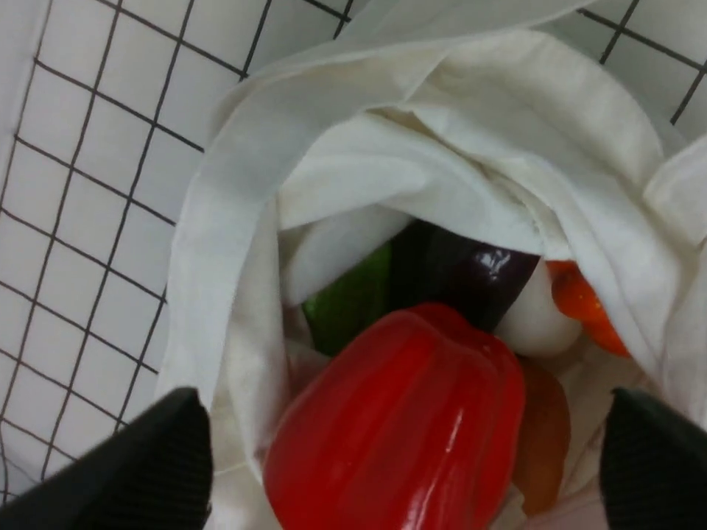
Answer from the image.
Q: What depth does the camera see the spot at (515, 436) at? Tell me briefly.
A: Looks like 21.7 cm.
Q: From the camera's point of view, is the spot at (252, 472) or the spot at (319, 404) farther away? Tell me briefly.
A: The spot at (252, 472).
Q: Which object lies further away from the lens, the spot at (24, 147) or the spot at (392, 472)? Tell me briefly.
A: Probably the spot at (24, 147).
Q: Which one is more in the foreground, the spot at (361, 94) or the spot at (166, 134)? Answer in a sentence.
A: That's the spot at (361, 94).
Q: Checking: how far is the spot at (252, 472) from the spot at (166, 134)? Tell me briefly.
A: Close to 20.1 cm.
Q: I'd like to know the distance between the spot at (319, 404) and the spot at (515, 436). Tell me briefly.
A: Just about 6.7 cm.
